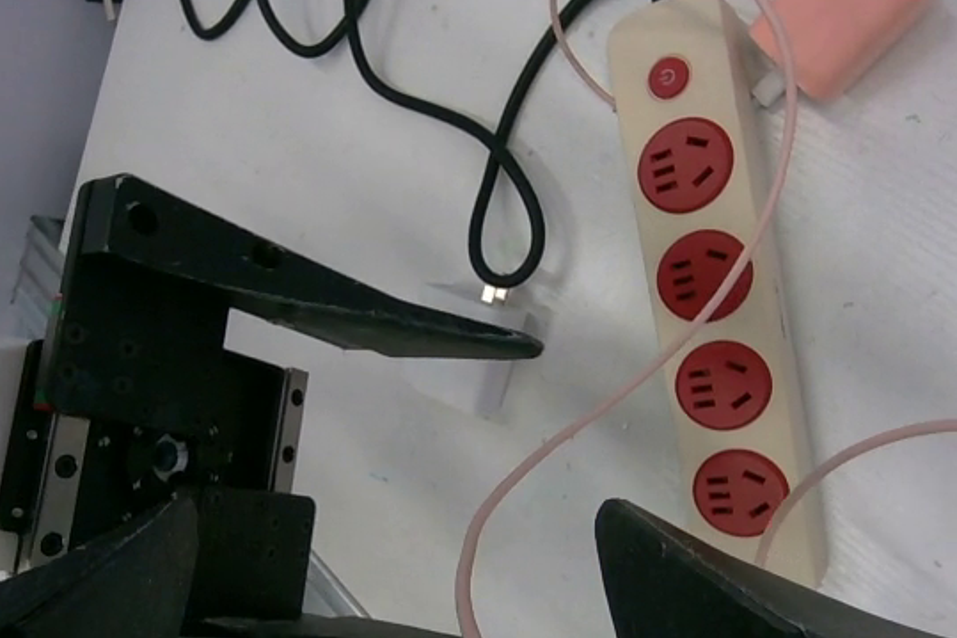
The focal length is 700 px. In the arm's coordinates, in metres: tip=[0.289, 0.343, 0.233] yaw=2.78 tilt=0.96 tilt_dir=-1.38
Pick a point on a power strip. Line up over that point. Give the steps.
Power strip: at (682, 89)
Spot straight below the gripper: (665, 430)
Gap right in the image ≈ 0.005 m
Gap up in the image ≈ 0.137 m
Image right, in the arm's axes = (cos(yaw), sin(yaw)) = (cos(2.78), sin(2.78)) = (-0.935, 0.354)
Image up, in the arm's axes = (-sin(yaw), cos(yaw)) = (-0.354, -0.935)
Move = gap right * image right + gap up * image up = 0.005 * (-0.935, 0.354) + 0.137 * (-0.354, -0.935) = (-0.053, -0.126) m
Goal = tip + move = (0.289, 0.343) + (-0.053, -0.126) = (0.236, 0.217) m
Distance to move = sqrt((-0.053)^2 + (-0.126)^2) = 0.137 m
Lined up before moving (within 0.02 m)? 0.137 >= 0.02, so no
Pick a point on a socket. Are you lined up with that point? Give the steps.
Socket: at (686, 164)
Spot straight below the gripper: (665, 430)
Gap right in the image ≈ 0.007 m
Gap up in the image ≈ 0.108 m
Image right, in the arm's axes = (cos(yaw), sin(yaw)) = (cos(2.78), sin(2.78)) = (-0.935, 0.354)
Image up, in the arm's axes = (-sin(yaw), cos(yaw)) = (-0.354, -0.935)
Move = gap right * image right + gap up * image up = 0.007 * (-0.935, 0.354) + 0.108 * (-0.354, -0.935) = (-0.045, -0.099) m
Goal = tip + move = (0.289, 0.343) + (-0.045, -0.099) = (0.244, 0.244) m
Distance to move = sqrt((-0.045)^2 + (-0.099)^2) = 0.109 m
Lined up (within 0.02 m)? 0.109 >= 0.02, so no
